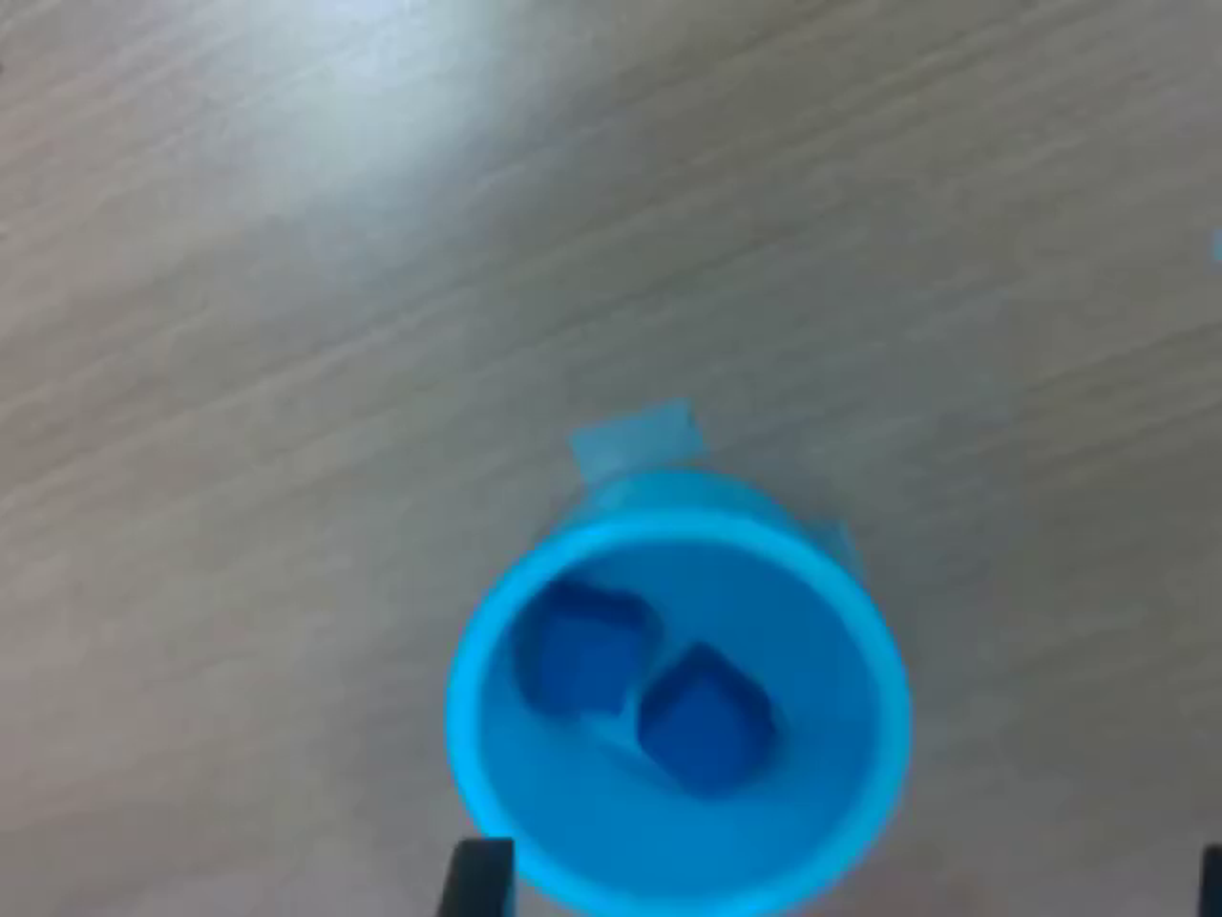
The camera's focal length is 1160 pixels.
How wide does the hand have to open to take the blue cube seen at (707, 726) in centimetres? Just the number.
3

